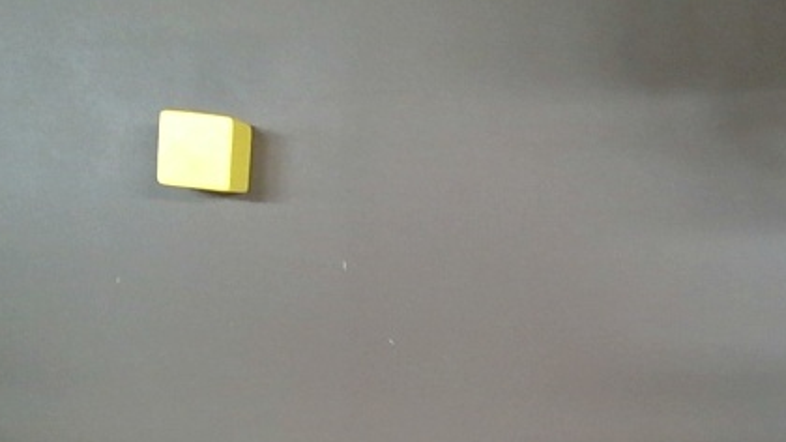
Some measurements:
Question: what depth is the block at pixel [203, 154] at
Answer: about 48.3cm

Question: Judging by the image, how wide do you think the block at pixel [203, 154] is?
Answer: about 6.2cm

